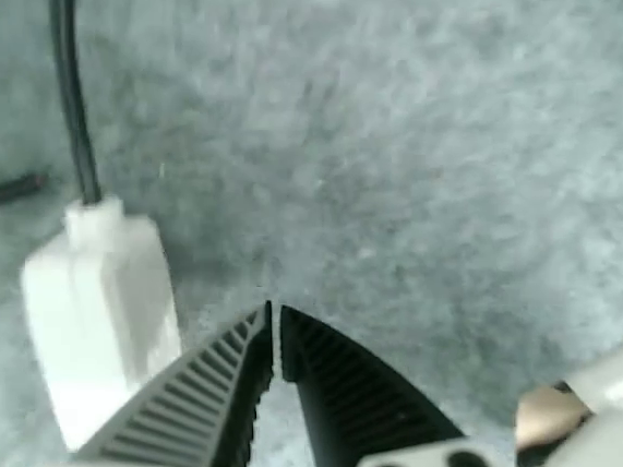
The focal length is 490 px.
- Report the depth value at the surface at <372, 308>.
A: 8.4 cm
B: 15.2 cm
- B
- Seen from the camera, which is farther off, the surface at <333, 383> or the surface at <483, 28>?
A: the surface at <483, 28>
B: the surface at <333, 383>
- A
- What's the camera depth reading for the surface at <362, 306>?
A: 8.1 cm
B: 15.1 cm
C: 51.8 cm
D: 27.9 cm
- B
- What's the distance between the surface at <392, 141> and the surface at <362, 306>?
A: 3.5 cm
B: 7.8 cm
C: 5.2 cm
- C
- If I'm looking through this camera, how far away is the surface at <227, 148>?
A: 7.2 cm
B: 12.3 cm
- B
- The surface at <392, 141> — depth?
A: 12.8 cm
B: 3.2 cm
C: 6.4 cm
- A
